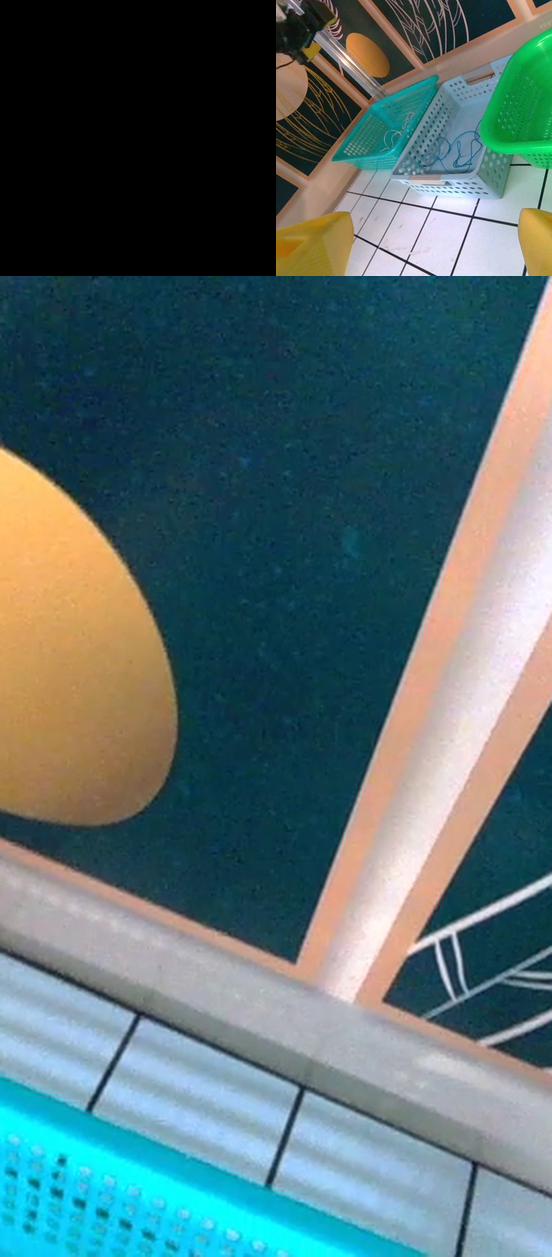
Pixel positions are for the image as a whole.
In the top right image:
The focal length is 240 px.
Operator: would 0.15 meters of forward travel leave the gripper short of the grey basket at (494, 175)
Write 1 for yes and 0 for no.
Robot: 1
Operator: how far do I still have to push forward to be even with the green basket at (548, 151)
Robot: roughly 15.0 centimeters
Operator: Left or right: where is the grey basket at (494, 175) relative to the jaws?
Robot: right
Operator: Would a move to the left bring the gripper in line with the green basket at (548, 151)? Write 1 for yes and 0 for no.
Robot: 0
